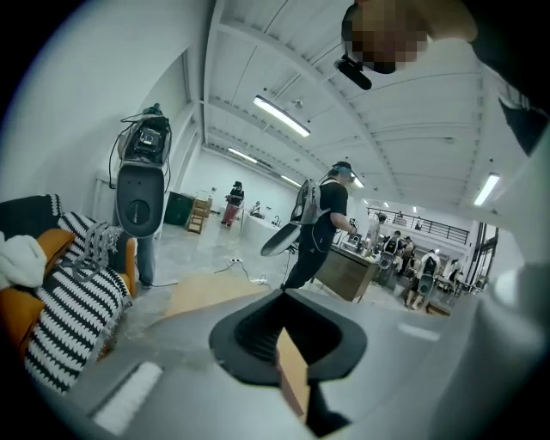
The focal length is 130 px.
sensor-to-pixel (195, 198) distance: 7ft.
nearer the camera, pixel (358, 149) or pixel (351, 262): Pixel (351, 262).
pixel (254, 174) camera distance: 14ft.
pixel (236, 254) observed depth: 7ft.
